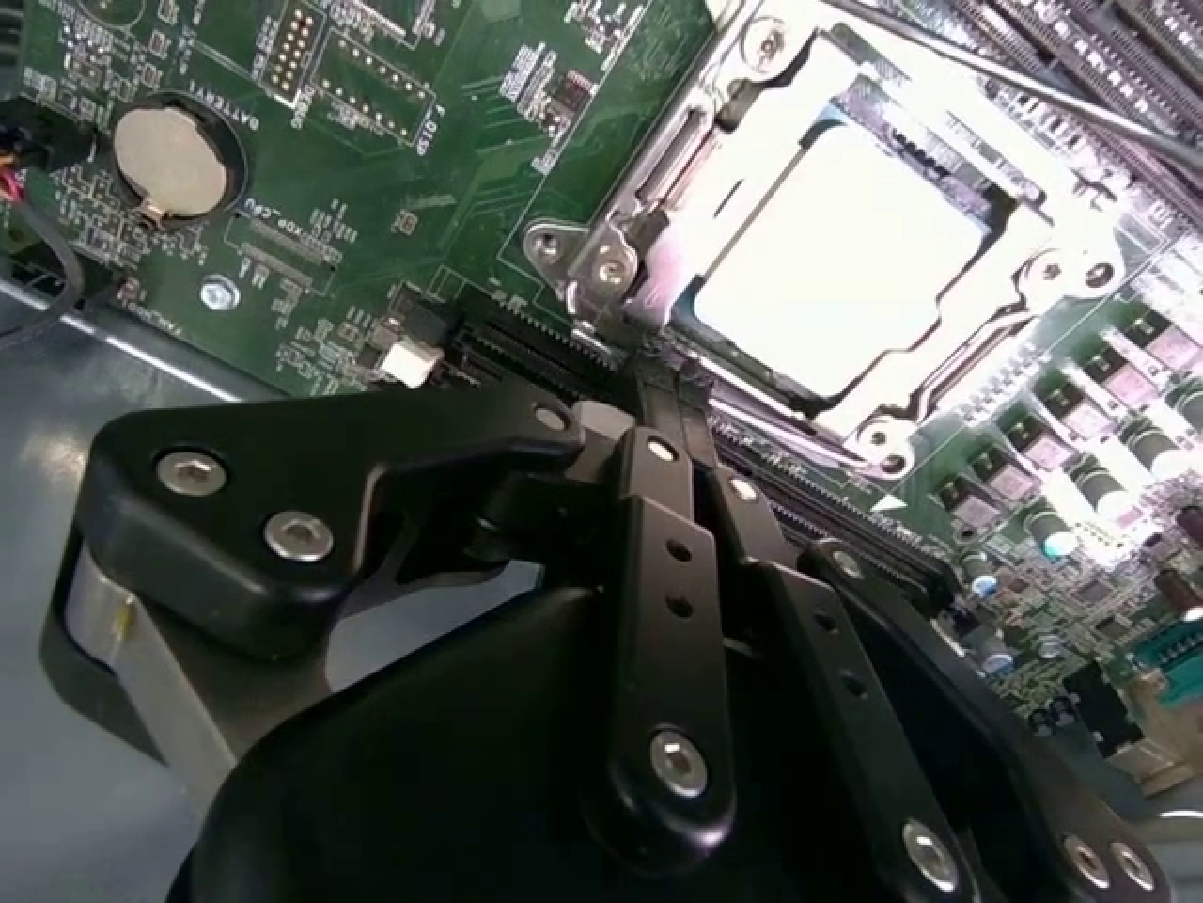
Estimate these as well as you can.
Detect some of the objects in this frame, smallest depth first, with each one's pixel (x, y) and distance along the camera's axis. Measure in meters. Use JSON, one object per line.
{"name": "silver CPU processor", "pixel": [831, 217], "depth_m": 0.134}
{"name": "green motherboard", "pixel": [388, 149], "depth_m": 0.138}

